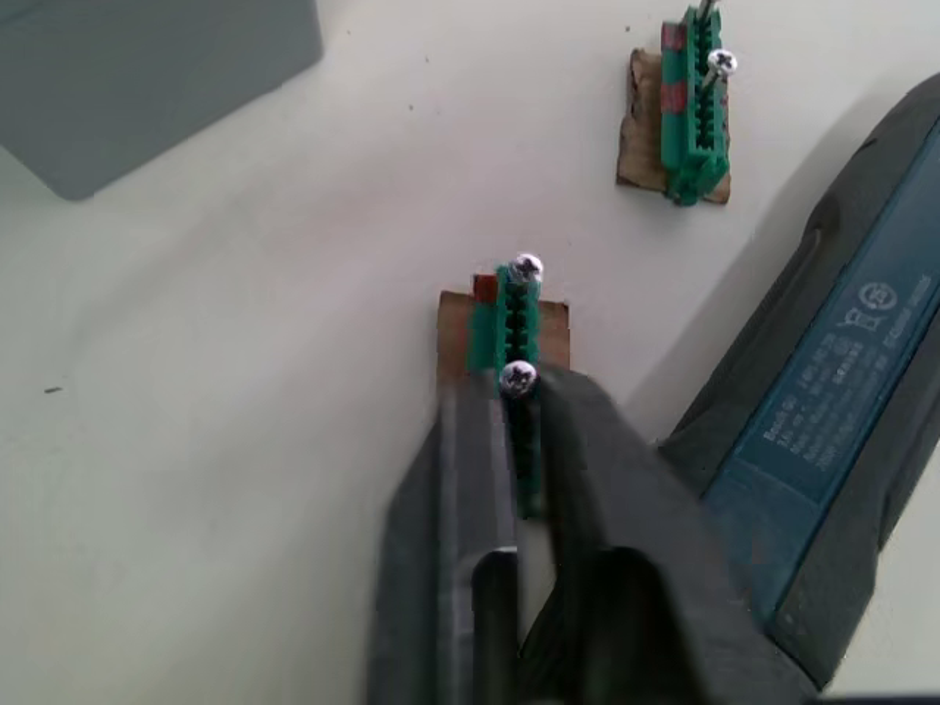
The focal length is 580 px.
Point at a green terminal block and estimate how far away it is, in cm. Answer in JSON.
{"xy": [693, 150], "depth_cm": 12.2}
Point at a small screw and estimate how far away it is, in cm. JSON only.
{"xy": [517, 378], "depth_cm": 9.7}
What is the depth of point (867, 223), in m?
0.106
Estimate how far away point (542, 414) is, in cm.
9.1
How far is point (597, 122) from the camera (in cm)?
14.1
